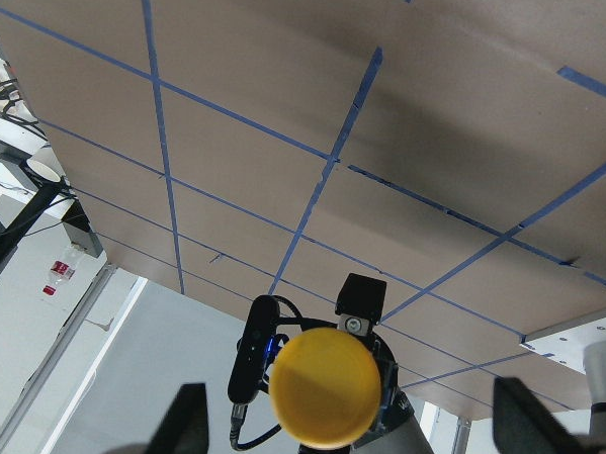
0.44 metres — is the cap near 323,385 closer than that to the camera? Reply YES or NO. YES
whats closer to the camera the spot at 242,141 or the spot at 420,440 the spot at 420,440
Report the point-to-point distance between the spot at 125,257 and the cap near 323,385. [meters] 1.239 metres
